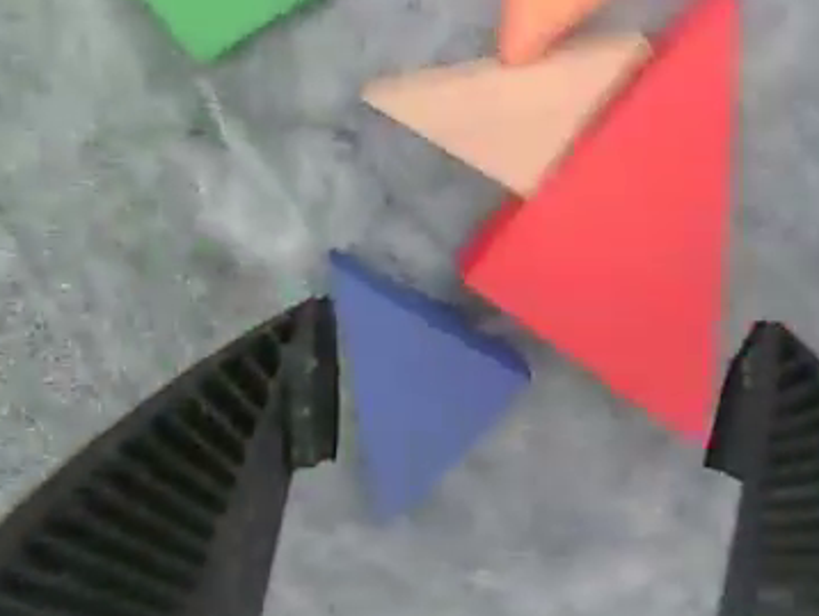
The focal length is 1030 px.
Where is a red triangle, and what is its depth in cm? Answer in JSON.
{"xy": [607, 264], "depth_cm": 19.3}
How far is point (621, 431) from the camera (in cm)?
22.6
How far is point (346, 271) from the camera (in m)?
0.192
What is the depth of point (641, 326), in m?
0.200
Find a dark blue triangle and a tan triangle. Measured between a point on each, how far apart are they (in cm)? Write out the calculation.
Dark blue triangle: at (433, 381), depth ≈ 20.2 cm
Tan triangle: at (506, 117), depth ≈ 17.9 cm
Difference across the image ≈ 5.2 cm
Depth difference = 20.2 − 17.9 = 2.3 cm
Distance = √(difference across the image² + depth difference²) = √(5.2² + 2.3²) = 5.7 cm
